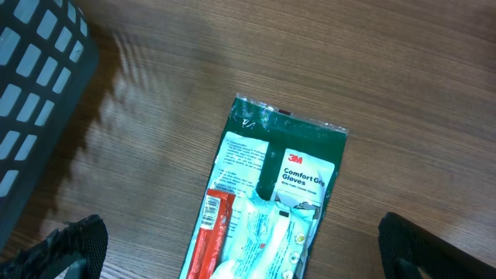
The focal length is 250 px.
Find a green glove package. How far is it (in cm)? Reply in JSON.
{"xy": [280, 156], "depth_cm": 29.6}
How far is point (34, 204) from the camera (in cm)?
28.1
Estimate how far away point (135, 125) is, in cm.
30.0
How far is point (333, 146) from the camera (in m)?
0.303
